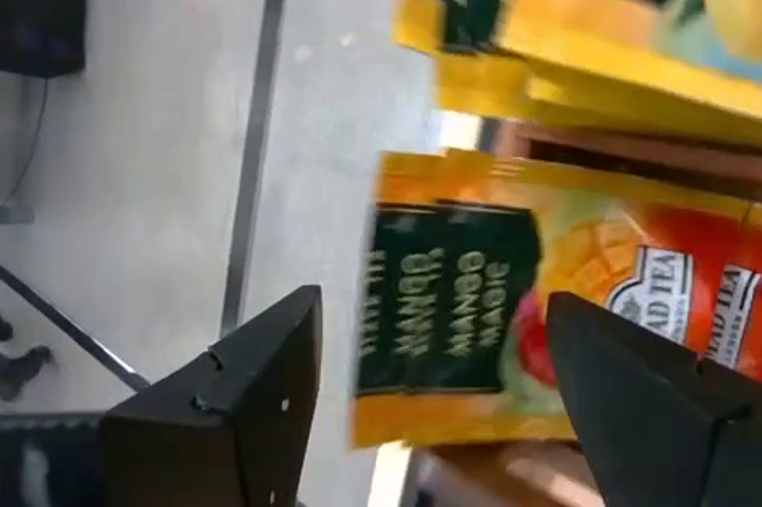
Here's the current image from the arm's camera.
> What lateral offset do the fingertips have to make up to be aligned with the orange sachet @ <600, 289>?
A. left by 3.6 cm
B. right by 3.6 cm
B. right by 3.6 cm
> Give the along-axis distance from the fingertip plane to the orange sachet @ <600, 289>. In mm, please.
8 mm
